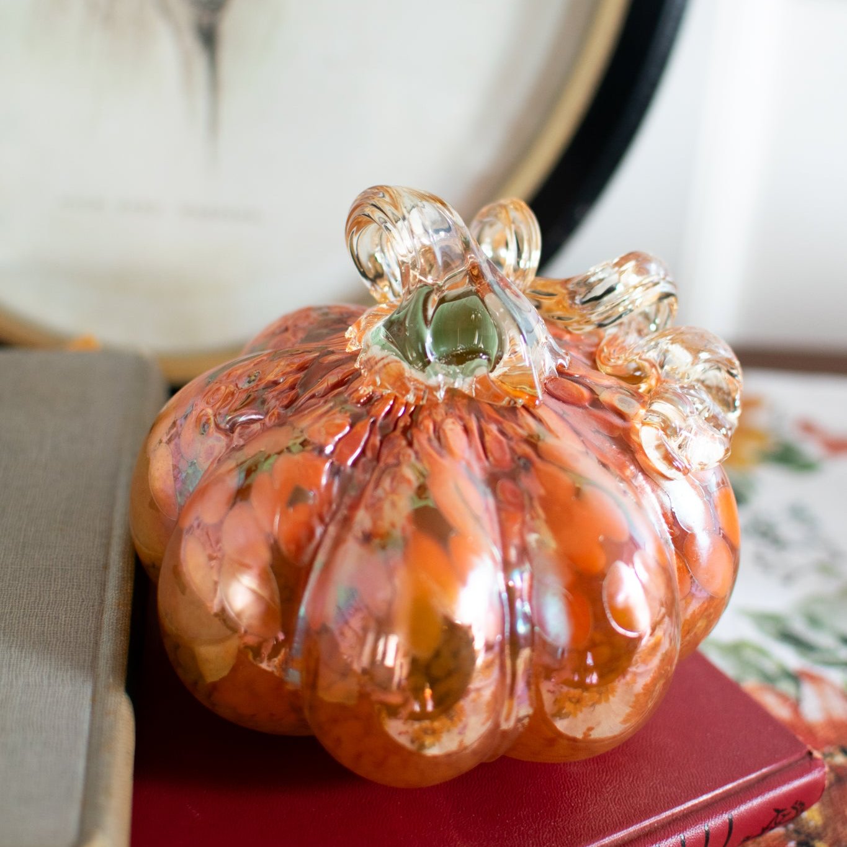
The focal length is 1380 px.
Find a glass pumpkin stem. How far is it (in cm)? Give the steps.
Position in the image: (449, 298)
Opposite edges: (371, 188), (524, 401)
Size in pixels = √((524 − 371)² + (401 − 188)²) = 262 px
Real size ≈ 5.9 cm
Distance = focal length × real size / size in pixels = 1380 × 5.9 / 262 = 31.1 cm
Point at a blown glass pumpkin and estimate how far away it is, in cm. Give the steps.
Position in the image: (450, 504)
Opposite edges: (166, 640), (738, 364)
Size in pixels = √((738 − 166)² + (640 − 364)²) = 635 px
Real size ≈ 14.0 cm
Distance = focal length × real size / size in pixels = 1380 × 14.0 / 635 = 30.4 cm
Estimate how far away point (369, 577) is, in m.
0.286
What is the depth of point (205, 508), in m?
0.303
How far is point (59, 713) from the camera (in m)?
0.297
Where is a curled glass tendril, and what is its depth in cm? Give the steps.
Position in the image: (509, 314)
Opposite edges: (350, 250), (739, 406)
Size in pixels = √((739 − 350)² + (406 − 250)²) = 419 px
Real size ≈ 9.7 cm
Distance = focal length × real size / size in pixels = 1380 × 9.7 / 419 = 31.9 cm
